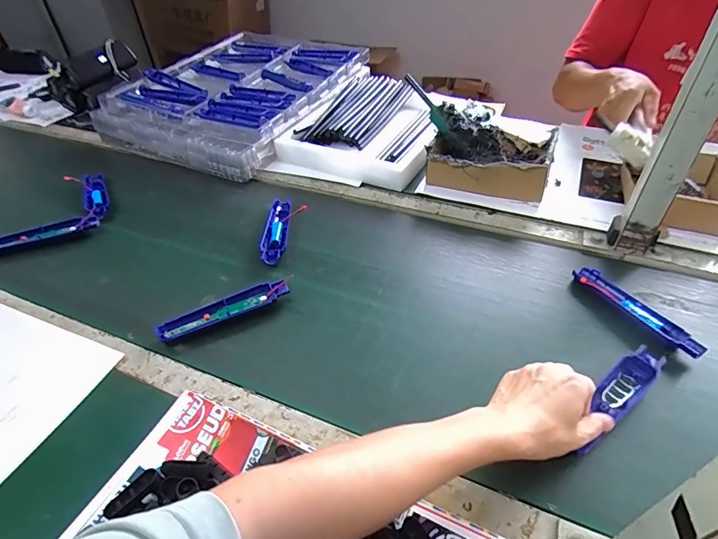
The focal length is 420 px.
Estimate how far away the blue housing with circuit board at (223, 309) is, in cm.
55.8
